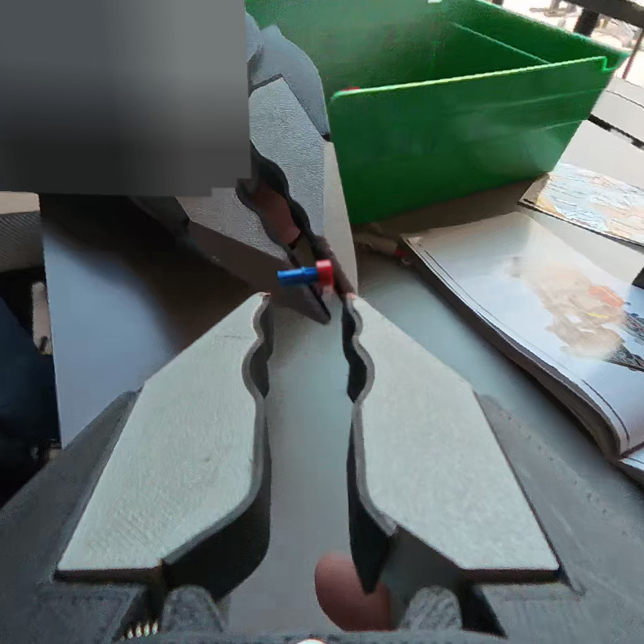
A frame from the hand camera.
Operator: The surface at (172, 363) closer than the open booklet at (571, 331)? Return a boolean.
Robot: true
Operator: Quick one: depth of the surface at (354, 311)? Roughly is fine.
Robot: Estimated at 12 cm.
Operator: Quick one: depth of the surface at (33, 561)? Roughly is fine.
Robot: It's 6 cm away.
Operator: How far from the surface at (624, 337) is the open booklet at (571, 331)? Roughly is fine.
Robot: About 3 cm.
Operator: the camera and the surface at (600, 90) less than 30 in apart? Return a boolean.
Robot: true
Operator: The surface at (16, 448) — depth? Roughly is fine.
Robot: That's 23 cm.
